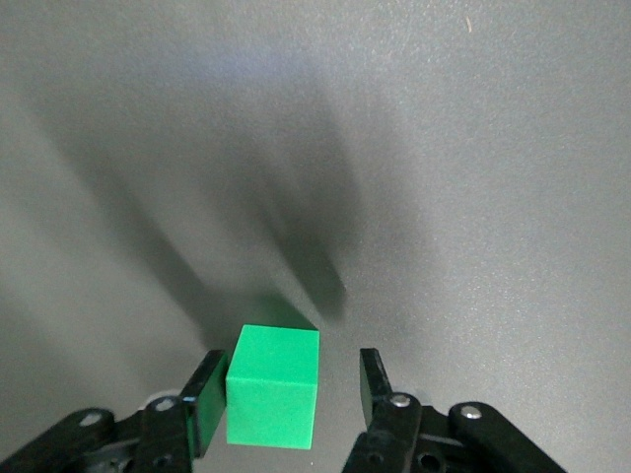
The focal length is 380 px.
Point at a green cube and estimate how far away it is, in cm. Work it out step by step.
Pixel: (273, 386)
Endpoints: (267, 447), (276, 327)
Size in pixels = √((276 − 267)² + (447 − 327)²) = 120 px
True size ≈ 4.8 cm
Distance = focal length × true size / size in pixels = 380 × 4.8 / 120 = 15.2 cm
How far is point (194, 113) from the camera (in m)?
0.135
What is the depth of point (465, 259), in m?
0.156
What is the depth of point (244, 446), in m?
0.199
